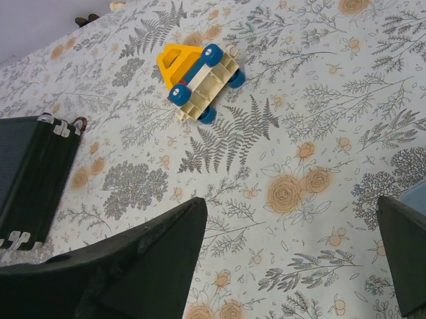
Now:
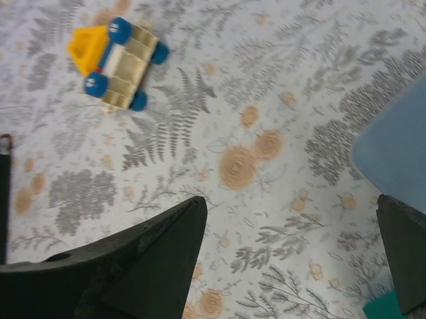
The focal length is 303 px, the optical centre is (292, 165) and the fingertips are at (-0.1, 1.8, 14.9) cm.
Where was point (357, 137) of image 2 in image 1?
[403, 191]
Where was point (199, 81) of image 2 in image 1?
[266, 110]
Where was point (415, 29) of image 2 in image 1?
out of view
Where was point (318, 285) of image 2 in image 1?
out of view
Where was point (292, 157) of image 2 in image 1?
[338, 195]
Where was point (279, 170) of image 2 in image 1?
[323, 205]
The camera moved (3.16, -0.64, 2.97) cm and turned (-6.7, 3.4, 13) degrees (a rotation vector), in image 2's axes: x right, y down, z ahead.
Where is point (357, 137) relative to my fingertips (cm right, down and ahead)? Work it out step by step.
Same point in image 1: (403, 191)
Lens distortion: small
Corrected for the turn = (403, 191) rotated by (6.7, -3.4, -13) degrees = (382, 132)
Disparity in x = 382 - 357 = 25 px
Pixels from centre = 382 - 292 = 90 px
Depth = (focal length × move right - pixels from centre × move ahead) / disparity = (303 × 3.16 - 90 × 2.97) / 25 = (957.48 - 267.3) / 25 = 690.18 / 25 = 27.6 cm
Right of the camera = (x - centre x) × depth / focal length = (357 - 292) × 27.6 / 303 = 5.9 cm
Down from the camera = (y - centre y) × depth / focal length = (137 - 165) × 27.6 / 303 = -2.6 cm
From the fingertips = (right, down, depth) - fingertips = (5.9, -2.6, 27.6) - (-0.1, 1.8, 14.9) = (6.0, -4.4, 12.7) cm
Between the fingers? no
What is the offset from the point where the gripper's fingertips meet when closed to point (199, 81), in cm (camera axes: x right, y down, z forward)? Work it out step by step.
Same point in image 1: (266, 110)
Lens distortion: small
Corrected for the turn = (266, 110) rotated by (6.7, -3.4, -13) degrees = (231, 82)
Disparity in x = 231 - 199 = 32 px
Pixels from centre = 231 - 292 = -61 px
Depth = (focal length × move right - pixels from centre × move ahead) / disparity = (303 × 3.16 - (-61) × 2.97) / 32 = (957.48 - (-181.17)) / 32 = 1138.65 / 32 = 35.6 cm
Right of the camera ≈ -11.1 cm
Down from the camera ≈ -10.0 cm
From the fingertips = (right, down, depth) - fingertips = (-11.1, -10.0, 35.6) - (-0.1, 1.8, 14.9) = (-11.0, -11.8, 20.7) cm
Between the fingers? no
